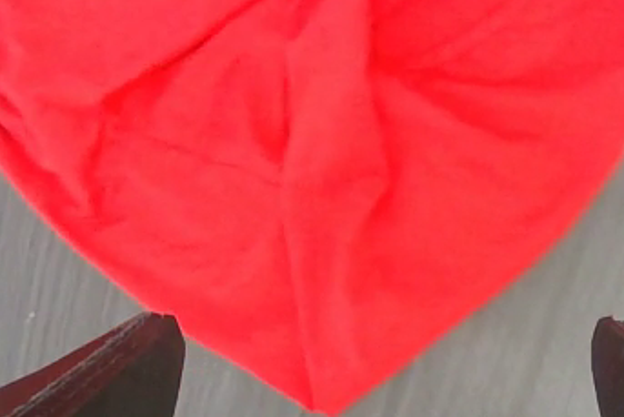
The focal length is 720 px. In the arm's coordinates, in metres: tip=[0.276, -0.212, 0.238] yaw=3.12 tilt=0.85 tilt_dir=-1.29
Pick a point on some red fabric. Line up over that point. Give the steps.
Red fabric: pixel (313, 110)
Spot straight below the gripper: (528, 247)
Gap right in the image: about -0.105 m
Gap up in the image: about 0.068 m
Image right, in the arm's axes = (cos(yaw), sin(yaw)) = (cos(3.12), sin(3.12)) = (-1.000, 0.022)
Image up, in the arm's axes = (-sin(yaw), cos(yaw)) = (-0.022, -1.000)
Move = gap right * image right + gap up * image up = -0.105 * (-1.000, 0.022) + 0.068 * (-0.022, -1.000) = (0.104, -0.070) m
Goal = tip + move = (0.276, -0.212) + (0.104, -0.070) = (0.380, -0.282) m
Length of the move = sqrt(0.104^2 + (-0.070)^2) = 0.125 m
Lined up before the move (within 0.02 m)? 0.125 >= 0.02, so no
